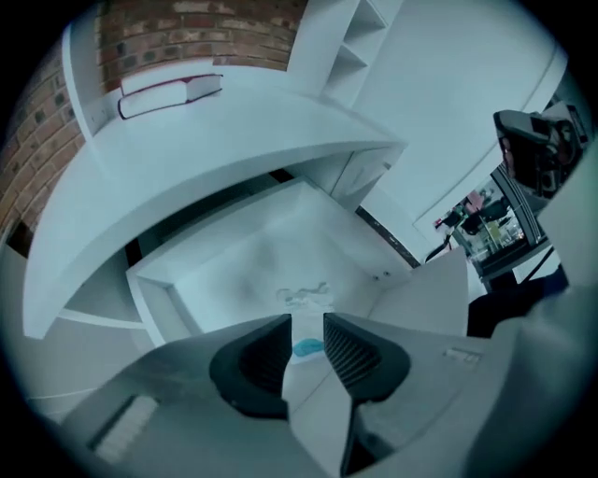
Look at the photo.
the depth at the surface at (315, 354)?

7.1 in

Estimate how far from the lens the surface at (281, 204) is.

9.9 in

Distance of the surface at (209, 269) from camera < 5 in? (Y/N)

N

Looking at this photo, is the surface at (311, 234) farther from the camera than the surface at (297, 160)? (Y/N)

Y

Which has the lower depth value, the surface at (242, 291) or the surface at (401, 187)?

The surface at (242, 291)

